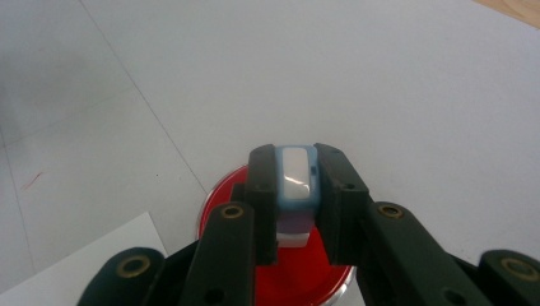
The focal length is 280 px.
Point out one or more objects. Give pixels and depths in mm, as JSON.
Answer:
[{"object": "white paper sheet", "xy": [78, 270], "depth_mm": 139}, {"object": "pale bench", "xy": [383, 83], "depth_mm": 204}]

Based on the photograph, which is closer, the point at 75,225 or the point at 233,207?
the point at 233,207

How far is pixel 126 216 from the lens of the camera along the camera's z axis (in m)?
0.15

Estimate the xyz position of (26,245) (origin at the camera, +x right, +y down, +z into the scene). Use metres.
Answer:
(-0.130, 0.050, 0.147)

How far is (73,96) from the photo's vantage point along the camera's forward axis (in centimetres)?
20.6

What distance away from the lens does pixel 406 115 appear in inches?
7.35

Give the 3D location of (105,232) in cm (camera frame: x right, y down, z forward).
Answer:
(-8.9, 4.3, 14.9)

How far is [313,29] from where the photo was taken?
0.790 feet

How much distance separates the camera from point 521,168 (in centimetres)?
16.2

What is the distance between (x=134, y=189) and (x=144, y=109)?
2.51 inches

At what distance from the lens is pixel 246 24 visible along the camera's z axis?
0.25 meters

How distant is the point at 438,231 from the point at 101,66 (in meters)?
0.26

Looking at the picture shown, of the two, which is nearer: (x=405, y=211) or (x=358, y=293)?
(x=405, y=211)

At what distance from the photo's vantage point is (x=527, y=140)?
0.567 feet

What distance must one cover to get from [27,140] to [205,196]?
13.3cm

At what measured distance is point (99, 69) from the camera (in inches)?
8.73

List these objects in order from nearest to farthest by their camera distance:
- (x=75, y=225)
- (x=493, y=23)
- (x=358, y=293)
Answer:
(x=358, y=293) → (x=75, y=225) → (x=493, y=23)

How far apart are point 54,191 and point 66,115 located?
0.203 feet
